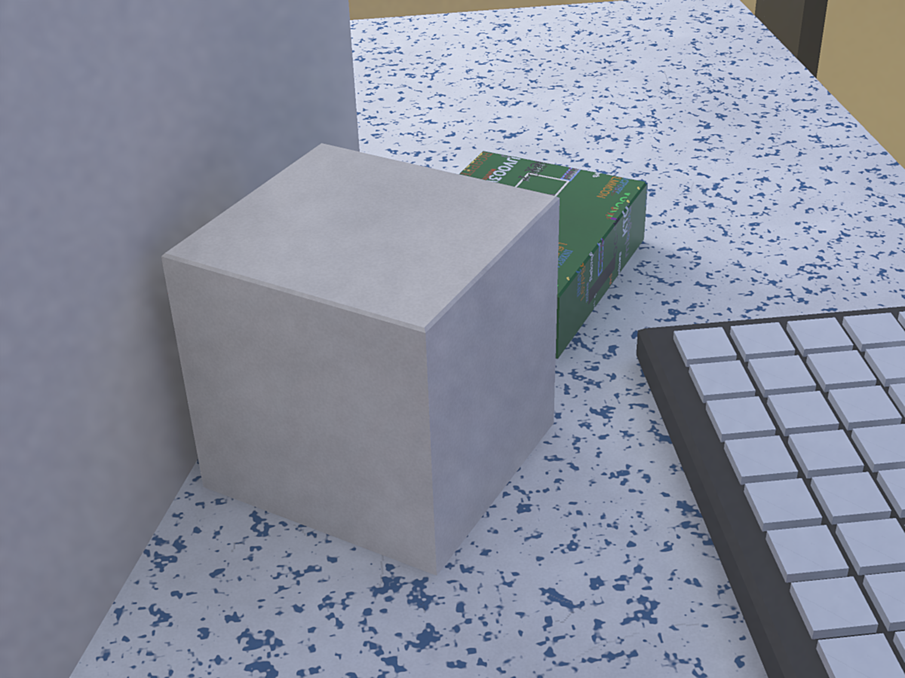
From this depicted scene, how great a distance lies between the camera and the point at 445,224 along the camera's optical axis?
336 mm

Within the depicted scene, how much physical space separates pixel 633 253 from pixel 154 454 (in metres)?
0.210

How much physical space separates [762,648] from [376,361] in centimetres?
11.9

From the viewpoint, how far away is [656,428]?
39.1cm

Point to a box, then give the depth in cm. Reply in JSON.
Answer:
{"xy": [369, 347], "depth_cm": 30.6}

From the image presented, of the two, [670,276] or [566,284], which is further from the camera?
[670,276]

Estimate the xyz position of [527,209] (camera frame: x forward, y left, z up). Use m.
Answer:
(0.342, -0.021, 0.035)

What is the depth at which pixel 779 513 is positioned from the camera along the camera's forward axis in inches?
13.10

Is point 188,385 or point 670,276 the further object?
point 670,276

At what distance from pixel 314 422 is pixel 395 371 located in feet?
0.121

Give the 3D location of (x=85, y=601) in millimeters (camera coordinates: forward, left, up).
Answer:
(319, 94, -67)

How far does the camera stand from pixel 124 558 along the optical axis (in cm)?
34.0

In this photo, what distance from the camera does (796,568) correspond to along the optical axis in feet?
1.036

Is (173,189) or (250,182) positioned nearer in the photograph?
(173,189)

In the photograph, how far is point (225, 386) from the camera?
342 millimetres

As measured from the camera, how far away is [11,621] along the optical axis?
0.931 ft

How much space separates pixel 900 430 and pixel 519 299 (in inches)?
4.67

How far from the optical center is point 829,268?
468mm
